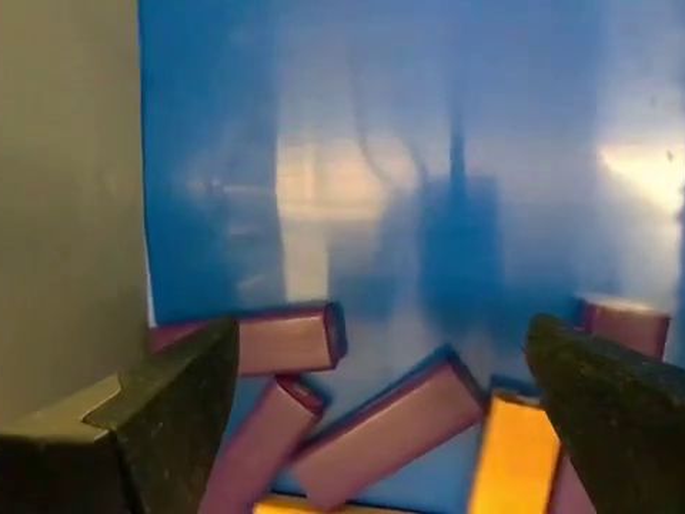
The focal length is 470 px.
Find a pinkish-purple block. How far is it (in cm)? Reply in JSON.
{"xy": [293, 344], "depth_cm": 17.8}
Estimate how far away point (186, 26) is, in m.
0.184
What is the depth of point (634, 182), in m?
0.159
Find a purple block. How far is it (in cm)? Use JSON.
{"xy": [433, 407], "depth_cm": 17.0}
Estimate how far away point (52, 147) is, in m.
0.148
